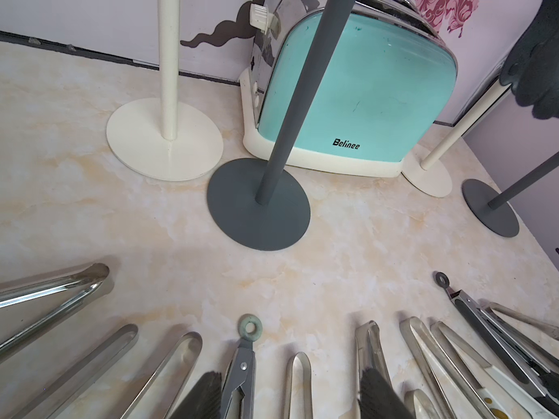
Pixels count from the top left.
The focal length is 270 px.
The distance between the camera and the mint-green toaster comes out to 32cm.
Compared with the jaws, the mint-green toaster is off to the right.
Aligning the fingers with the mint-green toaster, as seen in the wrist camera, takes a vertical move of 9cm up.
